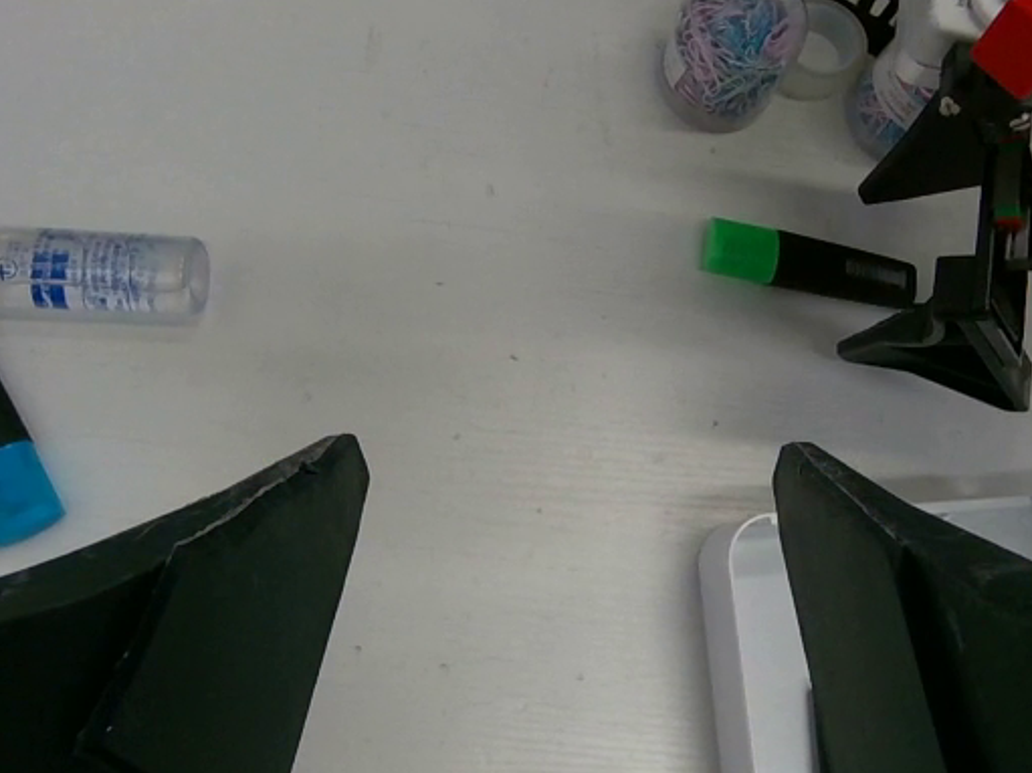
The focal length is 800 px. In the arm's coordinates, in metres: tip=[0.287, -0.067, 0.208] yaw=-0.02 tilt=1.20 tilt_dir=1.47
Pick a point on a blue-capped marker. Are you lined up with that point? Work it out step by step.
Blue-capped marker: at (5, 465)
Where the gripper would land if lowered straight down: (493, 548)
Error right in the picture ≈ -0.184 m
Error up in the picture ≈ 0.024 m
Picture right, in the arm's axes = (cos(yaw), sin(yaw)) = (cos(-0.02), sin(-0.02)) = (1.000, -0.020)
Picture up, in the arm's axes = (-sin(yaw), cos(yaw)) = (0.020, 1.000)
Move = error right × picture right + error up × picture up = -0.184 × (1.000, -0.020) + 0.024 × (0.020, 1.000) = (-0.184, 0.028) m
Target = tip + move = (0.287, -0.067) + (-0.184, 0.028) = (0.103, -0.039) m
Distance to move = √((-0.184)² + 0.028²) = 0.186 m
Lined up (within 0.02 m)? 0.186 ≥ 0.02, so no
